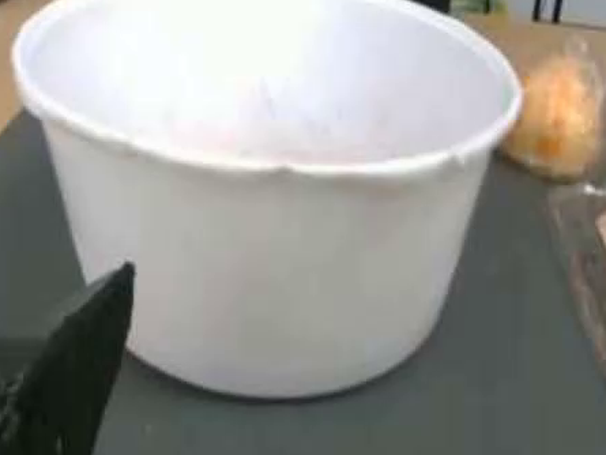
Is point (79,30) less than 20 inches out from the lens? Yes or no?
yes
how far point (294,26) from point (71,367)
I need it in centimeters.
33.0 centimeters
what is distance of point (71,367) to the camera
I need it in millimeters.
101 millimeters
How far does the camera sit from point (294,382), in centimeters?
27.4 centimeters
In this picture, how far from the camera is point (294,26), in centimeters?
41.1 centimeters
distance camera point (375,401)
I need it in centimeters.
28.9 centimeters
